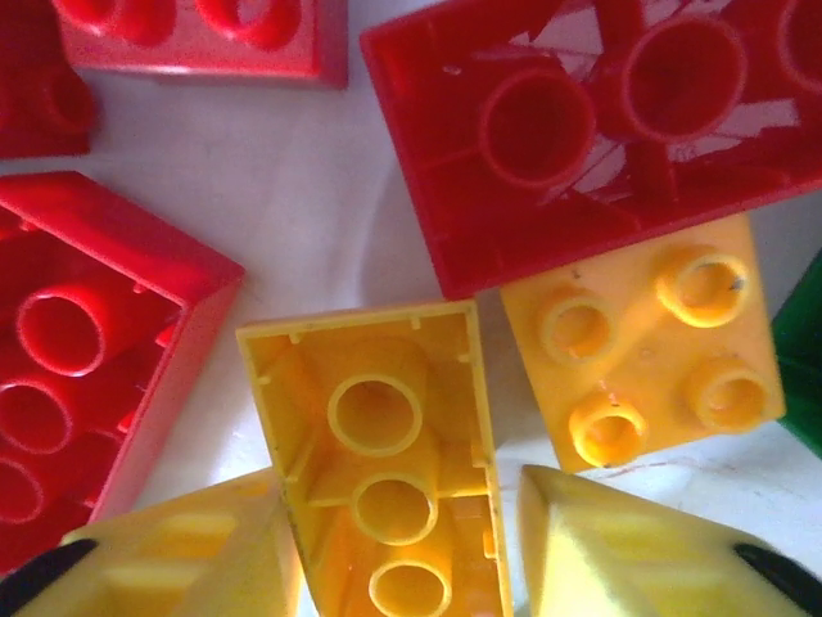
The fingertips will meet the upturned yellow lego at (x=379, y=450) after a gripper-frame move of 0.5 cm left, 2.3 cm up and 1.5 cm back.
